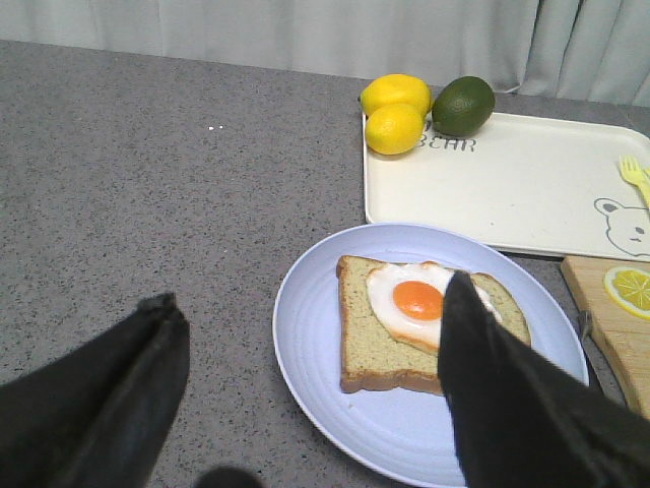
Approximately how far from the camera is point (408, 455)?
1.046 ft

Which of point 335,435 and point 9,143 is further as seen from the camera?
point 9,143

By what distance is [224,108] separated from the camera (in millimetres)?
633

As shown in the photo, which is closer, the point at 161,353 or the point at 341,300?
the point at 161,353

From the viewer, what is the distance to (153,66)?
699 mm

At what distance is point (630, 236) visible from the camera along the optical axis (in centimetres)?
51.2

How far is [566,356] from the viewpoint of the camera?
1.202ft

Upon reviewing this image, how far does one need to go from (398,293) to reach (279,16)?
0.470 meters

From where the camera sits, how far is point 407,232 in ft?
1.469

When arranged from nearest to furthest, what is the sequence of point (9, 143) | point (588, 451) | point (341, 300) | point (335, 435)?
point (588, 451), point (335, 435), point (341, 300), point (9, 143)

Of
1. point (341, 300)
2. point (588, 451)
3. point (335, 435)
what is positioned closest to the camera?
point (588, 451)

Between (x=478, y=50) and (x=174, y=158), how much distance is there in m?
0.462

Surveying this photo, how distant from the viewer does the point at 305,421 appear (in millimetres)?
333

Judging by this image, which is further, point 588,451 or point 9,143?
point 9,143

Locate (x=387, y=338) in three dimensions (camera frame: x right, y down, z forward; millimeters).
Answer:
(44, 84, 359)

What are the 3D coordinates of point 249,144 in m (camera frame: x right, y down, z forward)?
(-0.089, -0.089, 0.577)

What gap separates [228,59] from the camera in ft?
2.387

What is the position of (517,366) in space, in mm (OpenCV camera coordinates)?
(31, 24, 82)

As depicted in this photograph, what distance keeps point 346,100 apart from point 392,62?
0.351 ft

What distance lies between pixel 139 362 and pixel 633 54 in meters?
0.826

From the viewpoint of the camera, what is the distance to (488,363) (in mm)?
91

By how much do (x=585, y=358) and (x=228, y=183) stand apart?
359 millimetres
